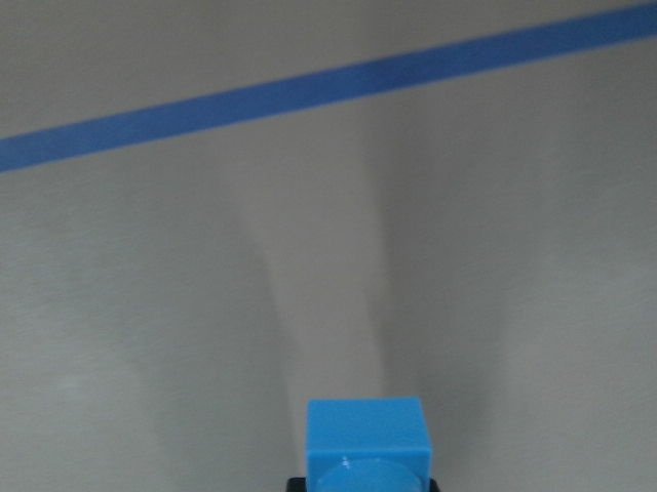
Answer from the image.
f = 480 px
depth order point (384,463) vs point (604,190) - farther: Point (604,190).
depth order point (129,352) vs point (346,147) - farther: Point (129,352).
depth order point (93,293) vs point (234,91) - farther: Point (93,293).
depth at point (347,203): 0.169 m.
